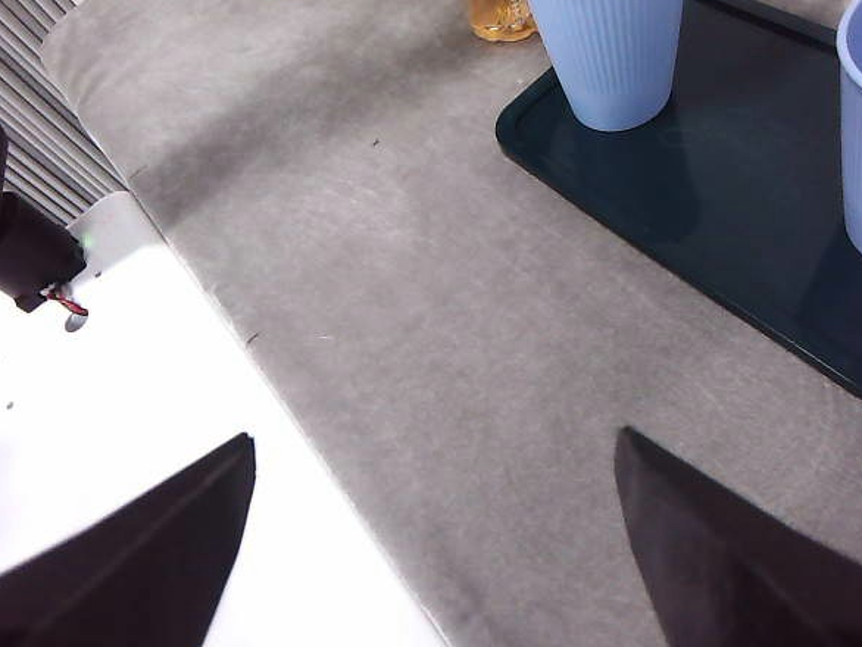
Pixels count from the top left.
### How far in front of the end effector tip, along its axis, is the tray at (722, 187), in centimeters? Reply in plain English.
Counting only the direction the gripper points, the tray at (722, 187) is ahead of the jaw tips by 22.9 cm.

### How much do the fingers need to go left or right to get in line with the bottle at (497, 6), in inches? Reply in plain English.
Measured left/right from the fingertips, the bottle at (497, 6) sits 1.6 in right.

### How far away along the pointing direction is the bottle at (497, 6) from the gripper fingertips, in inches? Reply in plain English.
Counting only the direction the gripper points, the bottle at (497, 6) is ahead of the jaw tips by 14.1 in.

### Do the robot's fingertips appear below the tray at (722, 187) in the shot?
Yes.

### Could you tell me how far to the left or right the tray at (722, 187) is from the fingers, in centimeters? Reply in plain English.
Lining my fingers up with the tray at (722, 187) takes a sideways move of 14.6 cm right.

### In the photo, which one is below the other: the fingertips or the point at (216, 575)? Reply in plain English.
The point at (216, 575) appears below the fingertips in the photo.

